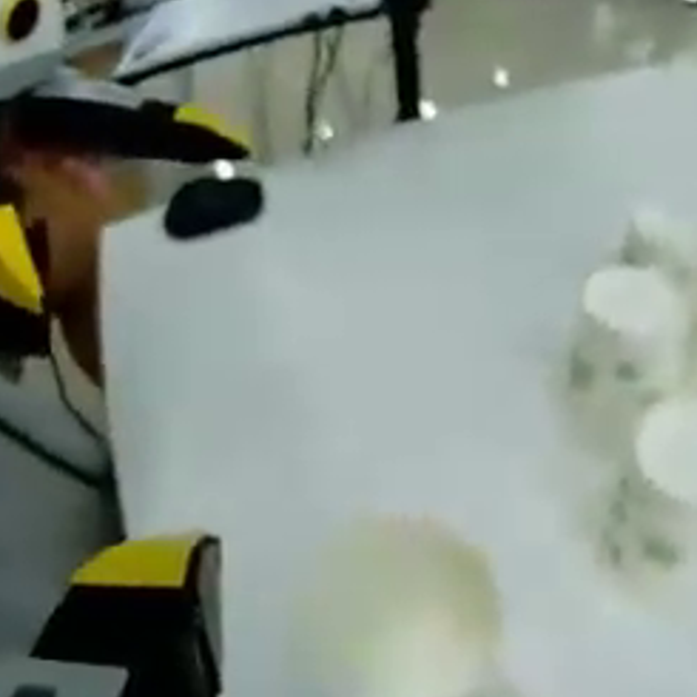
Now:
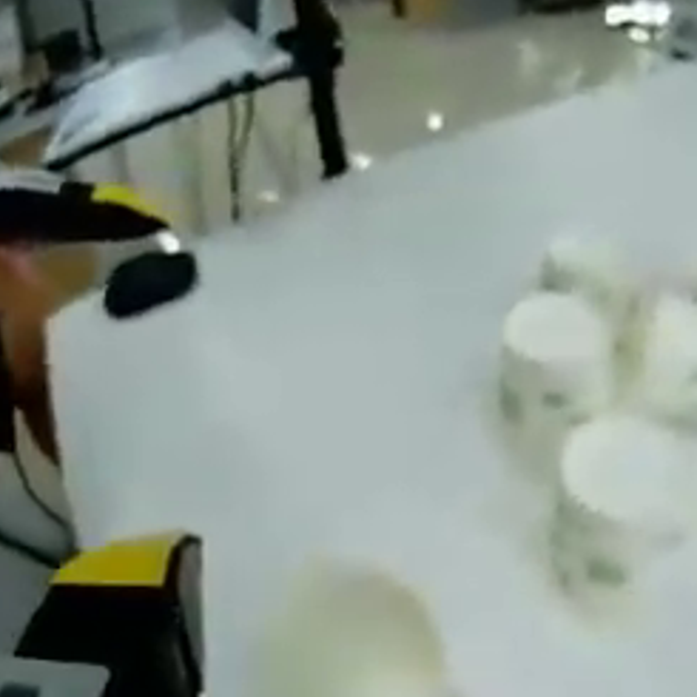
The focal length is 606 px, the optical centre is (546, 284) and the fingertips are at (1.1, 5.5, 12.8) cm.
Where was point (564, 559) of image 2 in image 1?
[619, 533]
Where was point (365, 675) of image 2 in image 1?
[404, 632]
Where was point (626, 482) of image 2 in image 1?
[695, 465]
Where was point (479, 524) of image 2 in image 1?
[534, 489]
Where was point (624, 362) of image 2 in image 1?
out of view
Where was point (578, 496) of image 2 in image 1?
[647, 472]
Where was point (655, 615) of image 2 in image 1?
out of view
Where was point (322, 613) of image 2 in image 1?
[365, 561]
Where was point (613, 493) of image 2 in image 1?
[680, 474]
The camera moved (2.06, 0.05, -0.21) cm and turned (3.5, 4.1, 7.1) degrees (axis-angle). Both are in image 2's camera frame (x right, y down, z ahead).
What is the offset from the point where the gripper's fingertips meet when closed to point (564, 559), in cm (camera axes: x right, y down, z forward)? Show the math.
Same point in image 1: (619, 533)
Lens distortion: too large to triangulate
Depth by eye ≈ 23.6 cm
Right of the camera ≈ 0.8 cm
Down from the camera ≈ 11.6 cm
From the fingertips = (right, down, depth) − fingertips = (0.8, 11.6, 23.6) − (1.1, 5.5, 12.8) = (-0.3, 6.1, 10.8) cm
Between the fingers? no
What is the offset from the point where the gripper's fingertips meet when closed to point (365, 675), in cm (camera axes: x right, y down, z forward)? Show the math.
Same point in image 1: (404, 632)
Lens distortion: too large to triangulate
Depth by eye ≈ 14.9 cm
Right of the camera ≈ -5.5 cm
Down from the camera ≈ 11.8 cm
From the fingertips = (right, down, depth) − fingertips = (-5.5, 11.8, 14.9) − (1.1, 5.5, 12.8) = (-6.6, 6.3, 2.1) cm
Between the fingers? no
